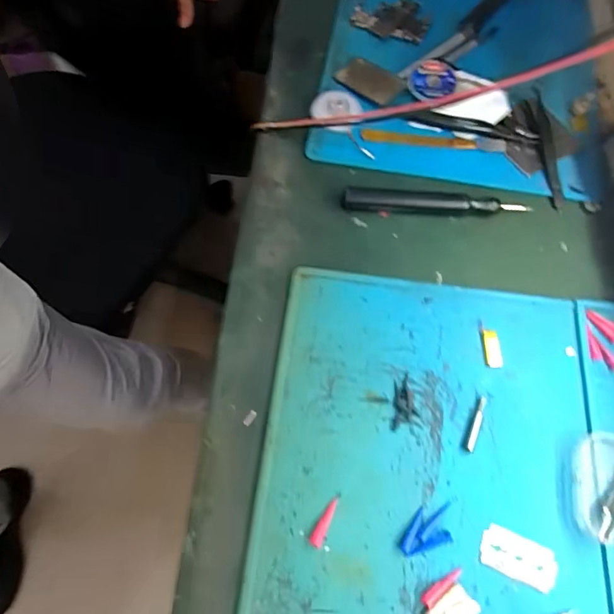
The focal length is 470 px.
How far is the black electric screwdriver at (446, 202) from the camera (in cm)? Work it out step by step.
Edge pixels: (340, 198), (530, 210)
Physical size across the line of sight ≈ 15.2 cm
Size in the image = √((530 - 340)² + (210 - 198)²) = 190 px
Distance = focal length × physical size / size in the image = 470 × 15.2 / 190 = 37.6 cm
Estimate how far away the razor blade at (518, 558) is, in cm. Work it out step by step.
Edge pixels: (480, 541), (557, 576)
Physical size across the line of sight ≈ 4.9 cm
Size in the image = √((557 - 480)² + (576 - 541)²) = 85 px
Distance = focal length × physical size / size in the image = 470 × 4.9 / 85 = 27.1 cm
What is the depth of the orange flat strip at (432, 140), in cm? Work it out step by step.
Edge pixels: (360, 135), (504, 147)
Physical size across the line of sight ≈ 12.4 cm
Size in the image = √((504 - 360)² + (147 - 135)²) = 144 px
Distance = focal length × physical size / size in the image = 470 × 12.4 / 144 = 40.5 cm
